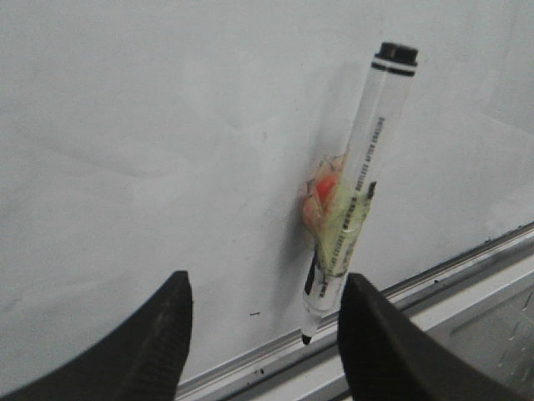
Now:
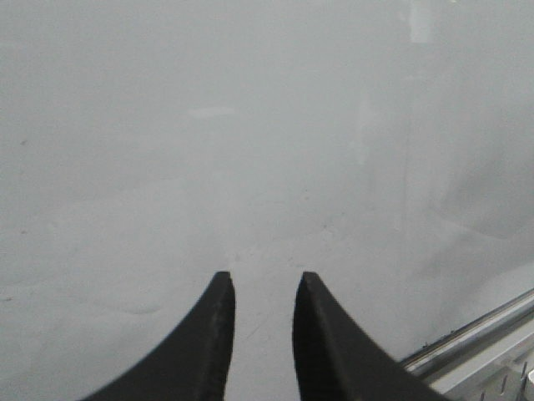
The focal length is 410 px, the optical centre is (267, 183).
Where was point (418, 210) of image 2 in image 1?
[517, 69]
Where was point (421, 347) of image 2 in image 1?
[483, 242]
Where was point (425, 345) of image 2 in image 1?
[487, 240]
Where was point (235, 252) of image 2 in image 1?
[277, 106]
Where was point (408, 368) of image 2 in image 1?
[465, 263]
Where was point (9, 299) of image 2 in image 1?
out of view
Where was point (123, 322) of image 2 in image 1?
[127, 190]
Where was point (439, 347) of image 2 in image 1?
[503, 242]
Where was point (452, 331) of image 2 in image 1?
[520, 226]
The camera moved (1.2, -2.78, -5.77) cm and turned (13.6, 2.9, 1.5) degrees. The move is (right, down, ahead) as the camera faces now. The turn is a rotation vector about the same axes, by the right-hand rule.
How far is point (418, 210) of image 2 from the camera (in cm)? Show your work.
Match in image 1: (517, 69)
Lens distortion: small
Corrected for the turn = (517, 69) rotated by (-13.6, -2.9, -1.5) degrees = (479, 165)
Disparity in x = 479 − 418 = 61 px
Pixels from centre = 479 − 267 = 212 px
Depth = (focal length × move right − pixels from centre × move ahead) / disparity = (410 × 1.2 − 212 × (-5.77)) / 61 = (492 − (-1223.24)) / 61 = 1715.24 / 61 = 28.1 cm
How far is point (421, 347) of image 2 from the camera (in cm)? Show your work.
Match in image 1: (483, 242)
Lens distortion: small
Corrected for the turn = (483, 242) rotated by (-13.6, -2.9, -1.5) degrees = (472, 338)
Disparity in x = 472 − 421 = 51 px
Pixels from centre = 472 − 267 = 205 px
Depth = (focal length × move right − pixels from centre × move ahead) / disparity = (410 × 1.2 − 205 × (-5.77)) / 51 = (492 − (-1182.85)) / 51 = 1674.85 / 51 = 32.8 cm
